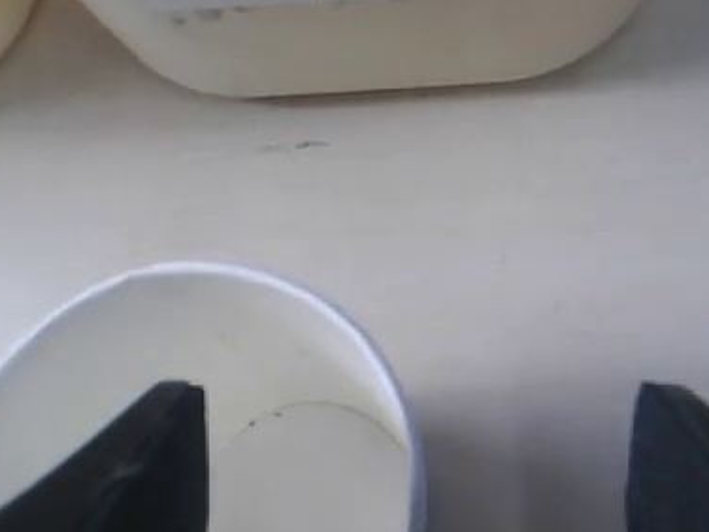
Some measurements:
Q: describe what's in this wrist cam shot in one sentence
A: A white round cup seen from above sits on a pale surface between two dark gripper fingers, with part of a cream rounded object at the top edge.
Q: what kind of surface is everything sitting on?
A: It's a plain, pale off-white surface with a few small dark marks.
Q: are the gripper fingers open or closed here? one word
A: Open
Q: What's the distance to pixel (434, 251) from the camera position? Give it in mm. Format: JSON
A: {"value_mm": 237}
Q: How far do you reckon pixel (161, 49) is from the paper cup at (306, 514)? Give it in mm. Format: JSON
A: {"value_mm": 117}
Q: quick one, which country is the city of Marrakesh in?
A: Marrakesh is in Morocco.
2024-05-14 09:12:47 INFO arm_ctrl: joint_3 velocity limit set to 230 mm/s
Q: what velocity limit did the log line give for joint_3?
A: The log gives a velocity limit of 230 mm/s for joint_3.
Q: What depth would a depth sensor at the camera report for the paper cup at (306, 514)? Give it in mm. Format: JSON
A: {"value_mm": 222}
